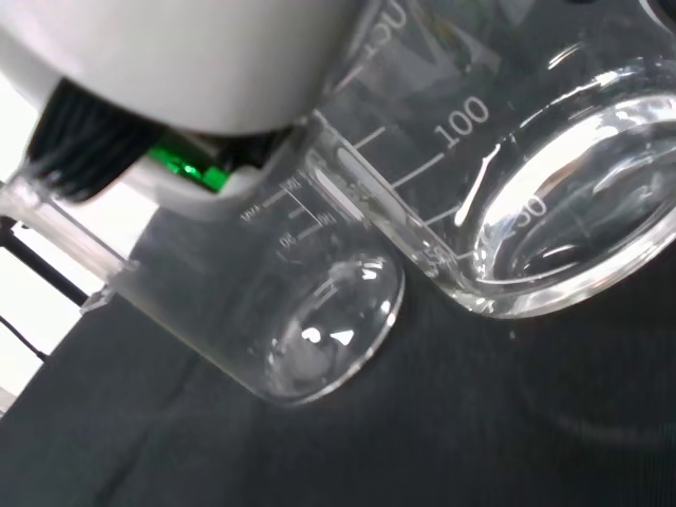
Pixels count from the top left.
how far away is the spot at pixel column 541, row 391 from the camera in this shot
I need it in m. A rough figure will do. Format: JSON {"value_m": 0.13}
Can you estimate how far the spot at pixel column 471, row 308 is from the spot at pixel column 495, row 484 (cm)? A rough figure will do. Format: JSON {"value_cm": 5}
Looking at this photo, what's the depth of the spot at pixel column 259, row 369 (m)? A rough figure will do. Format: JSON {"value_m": 0.21}
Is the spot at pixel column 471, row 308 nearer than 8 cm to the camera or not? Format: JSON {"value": false}
